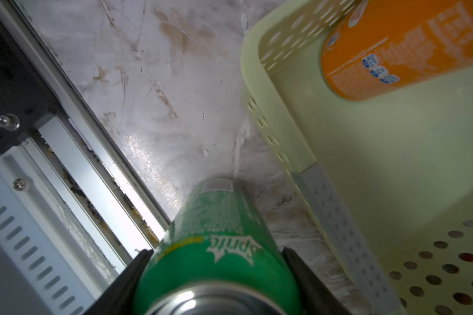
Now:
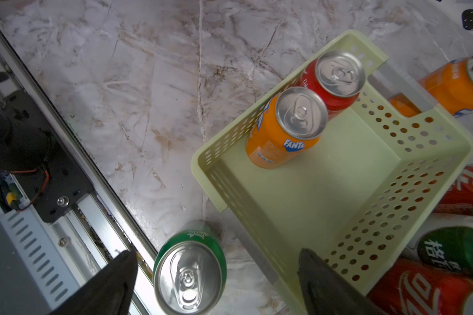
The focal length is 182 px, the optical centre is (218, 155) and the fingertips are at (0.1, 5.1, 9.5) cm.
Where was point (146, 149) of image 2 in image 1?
[145, 47]
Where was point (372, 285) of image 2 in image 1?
out of view
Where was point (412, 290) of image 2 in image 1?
out of view
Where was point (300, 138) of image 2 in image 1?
out of view
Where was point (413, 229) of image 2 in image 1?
out of view
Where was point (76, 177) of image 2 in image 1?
[29, 85]
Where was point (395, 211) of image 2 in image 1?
out of view
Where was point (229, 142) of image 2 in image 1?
[300, 40]
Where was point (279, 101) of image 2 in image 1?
out of view
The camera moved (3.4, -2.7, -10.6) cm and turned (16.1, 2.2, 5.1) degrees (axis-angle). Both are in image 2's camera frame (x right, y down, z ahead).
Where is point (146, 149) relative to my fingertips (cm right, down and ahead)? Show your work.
Match in image 1: (145, 47)
Lens distortion: small, but non-square pixels can throw off triangulation
Estimated depth ~ 28.4 cm
Right of the camera = (x - centre x) * depth / focal length = (146 - 218) * 28.4 / 182 = -11.2 cm
Down from the camera = (y - centre y) * depth / focal length = (149 - 155) * 28.4 / 182 = -0.9 cm
Offset = (right, down, depth) - fingertips = (-11.2, -0.9, 28.4) - (0.1, 5.1, 9.5) = (-11.3, -6.0, 18.9) cm
Would closing now pinch that exact spot? no
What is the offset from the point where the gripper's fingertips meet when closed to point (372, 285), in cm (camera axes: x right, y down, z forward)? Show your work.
Match in image 1: out of view, so can't triangulate
Estimated depth ~ 17.9 cm
Right of the camera ~ 15.3 cm
Down from the camera ~ 12.0 cm
Offset = (right, down, depth) - fingertips = (15.3, 12.0, 17.9) - (0.1, 5.1, 9.5) = (15.2, 6.9, 8.4) cm
Would closing now pinch that exact spot? no
